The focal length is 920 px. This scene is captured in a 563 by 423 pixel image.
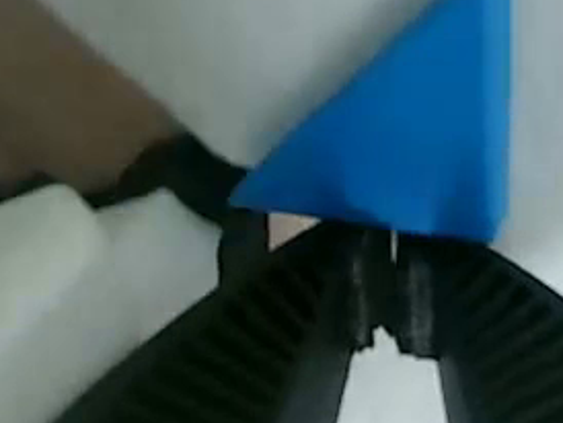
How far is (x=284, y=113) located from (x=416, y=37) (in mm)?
26

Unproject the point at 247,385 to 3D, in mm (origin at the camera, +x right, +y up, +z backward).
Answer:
(-3, -17, -99)

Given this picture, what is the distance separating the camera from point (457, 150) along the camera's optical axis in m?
0.11

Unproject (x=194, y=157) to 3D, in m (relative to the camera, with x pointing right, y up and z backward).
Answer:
(-0.012, 0.008, -0.132)

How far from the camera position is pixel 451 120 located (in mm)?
107

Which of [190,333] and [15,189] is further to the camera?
[15,189]

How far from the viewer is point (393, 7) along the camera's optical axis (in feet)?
0.36

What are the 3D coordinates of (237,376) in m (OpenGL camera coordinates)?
(-0.004, -0.017, -0.100)

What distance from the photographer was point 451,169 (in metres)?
0.11

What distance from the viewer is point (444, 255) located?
0.12m

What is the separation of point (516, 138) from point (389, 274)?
26 mm

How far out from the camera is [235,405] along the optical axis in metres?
0.10

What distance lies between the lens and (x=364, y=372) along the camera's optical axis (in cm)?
14.5

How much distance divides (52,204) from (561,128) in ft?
0.21

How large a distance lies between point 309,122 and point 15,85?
47 mm

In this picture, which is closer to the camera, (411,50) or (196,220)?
(411,50)

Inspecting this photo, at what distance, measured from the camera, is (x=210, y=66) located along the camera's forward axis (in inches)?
4.88

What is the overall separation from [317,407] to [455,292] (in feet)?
0.07

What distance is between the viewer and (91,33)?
0.421 ft

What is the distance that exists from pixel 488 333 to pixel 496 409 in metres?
0.01

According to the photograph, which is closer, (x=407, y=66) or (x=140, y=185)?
(x=407, y=66)
